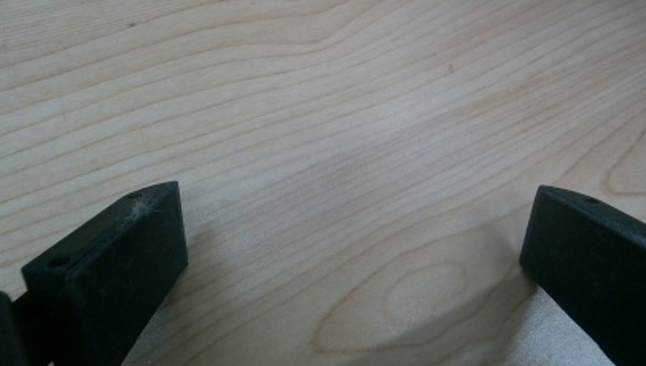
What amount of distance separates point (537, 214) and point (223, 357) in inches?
3.23

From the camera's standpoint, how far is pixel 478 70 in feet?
0.410

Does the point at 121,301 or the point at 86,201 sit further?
the point at 86,201

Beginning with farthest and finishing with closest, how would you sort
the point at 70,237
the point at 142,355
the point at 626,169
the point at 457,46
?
the point at 457,46 > the point at 626,169 > the point at 142,355 > the point at 70,237

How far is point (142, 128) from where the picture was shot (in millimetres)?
114

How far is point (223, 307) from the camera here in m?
0.090

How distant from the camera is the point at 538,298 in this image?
0.091 metres

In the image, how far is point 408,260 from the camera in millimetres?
96

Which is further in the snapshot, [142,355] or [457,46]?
[457,46]

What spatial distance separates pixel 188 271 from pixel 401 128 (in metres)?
0.079

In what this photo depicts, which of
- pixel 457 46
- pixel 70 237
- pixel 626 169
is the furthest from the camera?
pixel 457 46

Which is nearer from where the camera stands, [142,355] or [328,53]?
[142,355]

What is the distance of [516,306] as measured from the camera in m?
0.091

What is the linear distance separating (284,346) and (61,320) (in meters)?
0.049

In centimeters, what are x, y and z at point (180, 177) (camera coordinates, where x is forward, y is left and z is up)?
(10.6, 4.4, 0.2)

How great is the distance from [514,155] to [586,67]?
0.167ft

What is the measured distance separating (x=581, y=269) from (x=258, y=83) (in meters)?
0.105

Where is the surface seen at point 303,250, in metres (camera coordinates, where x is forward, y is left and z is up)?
(0.097, 0.006, -0.019)

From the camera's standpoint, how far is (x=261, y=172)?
0.107 metres

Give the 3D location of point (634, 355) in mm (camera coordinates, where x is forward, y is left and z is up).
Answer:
(57, -52, -29)

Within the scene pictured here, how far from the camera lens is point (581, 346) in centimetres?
8.7

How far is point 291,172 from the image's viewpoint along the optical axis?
10.7cm
